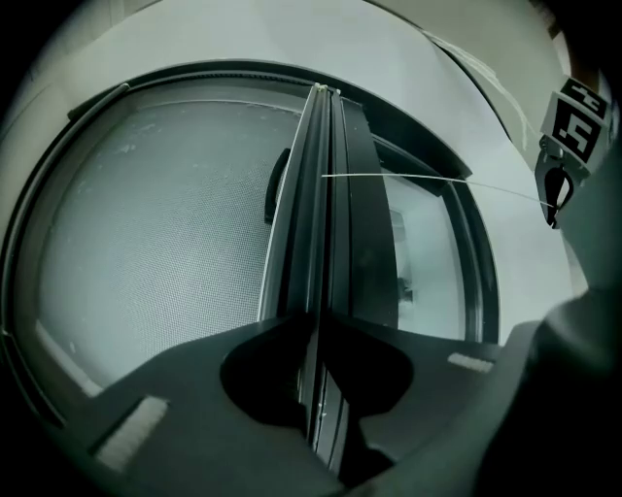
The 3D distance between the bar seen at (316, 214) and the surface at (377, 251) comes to three inches.
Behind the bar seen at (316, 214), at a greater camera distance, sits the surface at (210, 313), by one inch.
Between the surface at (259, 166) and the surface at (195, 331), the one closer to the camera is the surface at (195, 331).
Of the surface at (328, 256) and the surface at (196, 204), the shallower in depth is the surface at (328, 256).
